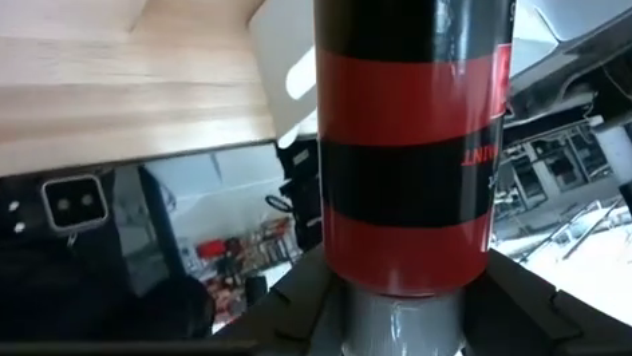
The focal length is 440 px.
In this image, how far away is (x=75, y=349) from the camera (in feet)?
0.123

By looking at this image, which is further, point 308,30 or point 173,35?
point 173,35

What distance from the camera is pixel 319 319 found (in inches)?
2.56

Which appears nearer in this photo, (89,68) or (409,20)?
(409,20)

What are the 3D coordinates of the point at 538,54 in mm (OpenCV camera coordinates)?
(174, -97, 321)

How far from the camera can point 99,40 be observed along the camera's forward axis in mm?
254

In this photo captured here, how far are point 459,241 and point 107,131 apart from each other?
0.353m

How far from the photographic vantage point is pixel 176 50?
28.9cm

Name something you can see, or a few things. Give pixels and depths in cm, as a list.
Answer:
- bottle (414, 131): 6.7 cm

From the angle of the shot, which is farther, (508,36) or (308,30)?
(308,30)

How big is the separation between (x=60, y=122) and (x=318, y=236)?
56.6cm

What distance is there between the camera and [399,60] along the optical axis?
2.51 inches

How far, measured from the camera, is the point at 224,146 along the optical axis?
51.4cm

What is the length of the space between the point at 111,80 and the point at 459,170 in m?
0.283

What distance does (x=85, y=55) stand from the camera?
0.857 ft

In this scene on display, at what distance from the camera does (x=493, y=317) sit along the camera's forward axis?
76 mm

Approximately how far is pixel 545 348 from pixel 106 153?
41.3 centimetres

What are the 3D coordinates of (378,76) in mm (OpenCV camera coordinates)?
(10, -15, 66)
